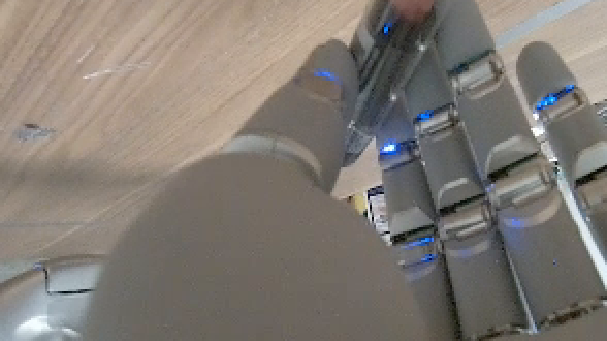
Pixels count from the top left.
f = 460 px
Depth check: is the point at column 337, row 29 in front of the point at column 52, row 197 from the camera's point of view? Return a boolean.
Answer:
True
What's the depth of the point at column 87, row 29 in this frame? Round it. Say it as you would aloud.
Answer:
Twenty-five centimetres
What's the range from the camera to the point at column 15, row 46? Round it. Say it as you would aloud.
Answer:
Twenty-six centimetres
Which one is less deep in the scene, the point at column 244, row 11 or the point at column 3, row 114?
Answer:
The point at column 244, row 11
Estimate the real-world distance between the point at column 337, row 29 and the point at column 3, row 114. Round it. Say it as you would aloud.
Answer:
Twenty-one centimetres
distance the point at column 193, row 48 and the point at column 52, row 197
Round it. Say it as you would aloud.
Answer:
Twenty-nine centimetres
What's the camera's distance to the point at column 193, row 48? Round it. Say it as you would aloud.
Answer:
Twenty-eight centimetres
